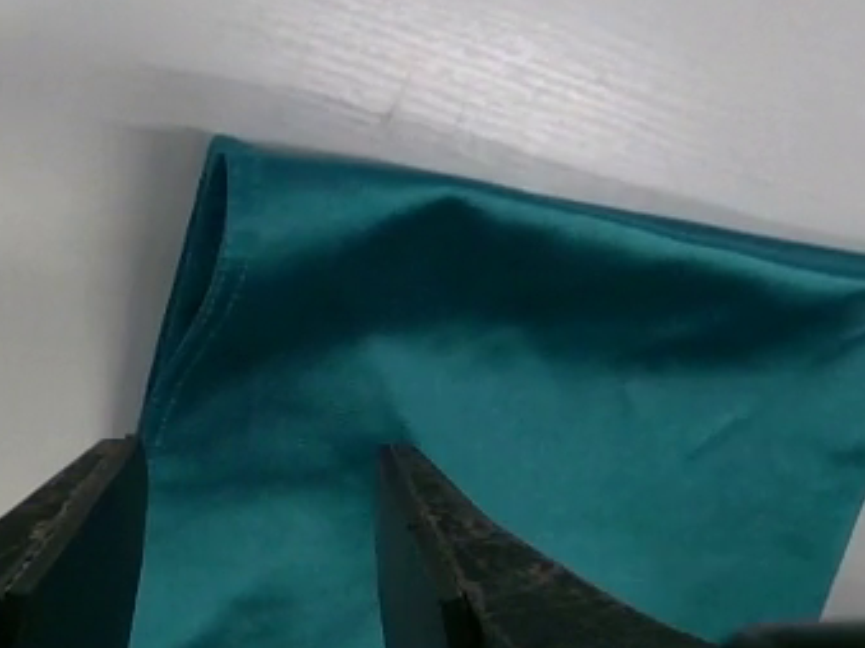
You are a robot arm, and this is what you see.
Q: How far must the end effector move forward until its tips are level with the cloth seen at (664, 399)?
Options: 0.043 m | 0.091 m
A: 0.091 m
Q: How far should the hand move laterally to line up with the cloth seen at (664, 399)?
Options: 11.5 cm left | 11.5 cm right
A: 11.5 cm right
